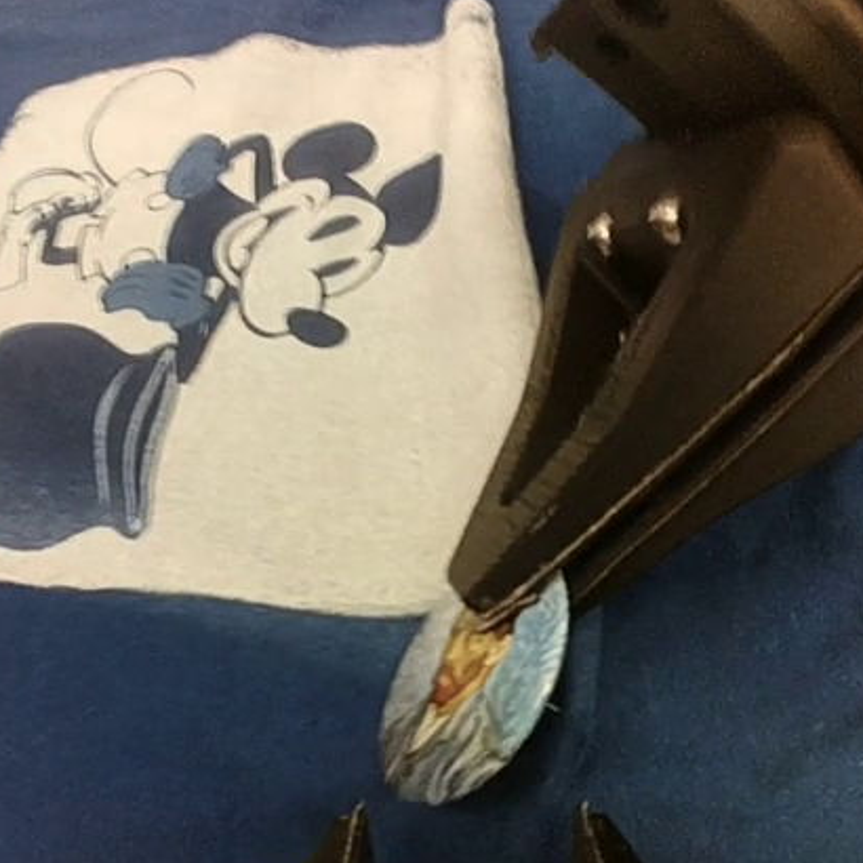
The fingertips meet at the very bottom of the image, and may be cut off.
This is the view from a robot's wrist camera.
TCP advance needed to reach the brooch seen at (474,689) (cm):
2
